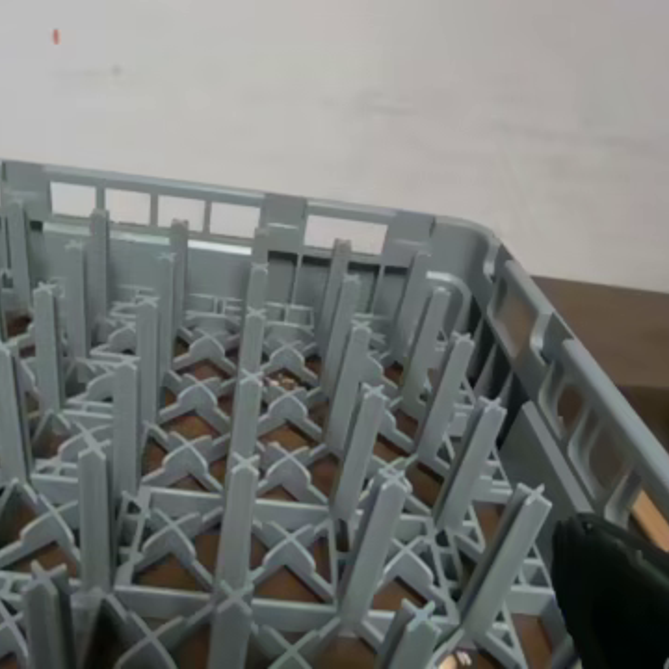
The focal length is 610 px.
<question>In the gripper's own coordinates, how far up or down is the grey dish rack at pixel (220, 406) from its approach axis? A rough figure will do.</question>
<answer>0.13 m down</answer>
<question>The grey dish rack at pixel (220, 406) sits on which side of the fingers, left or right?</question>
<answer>left</answer>
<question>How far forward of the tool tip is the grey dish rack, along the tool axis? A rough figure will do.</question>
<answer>roughly 0.25 m</answer>
